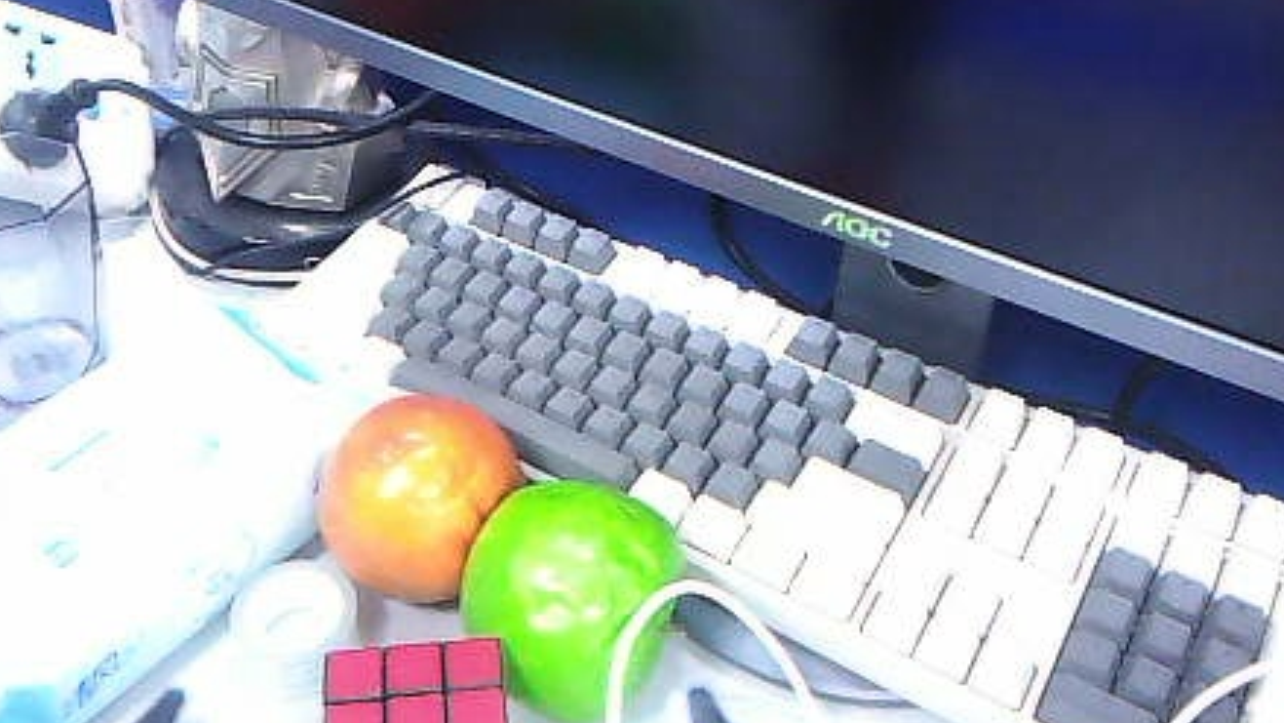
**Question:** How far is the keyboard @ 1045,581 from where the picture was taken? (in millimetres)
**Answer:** Approximately 481 mm

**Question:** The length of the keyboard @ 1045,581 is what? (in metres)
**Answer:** Approximately 0.401 m

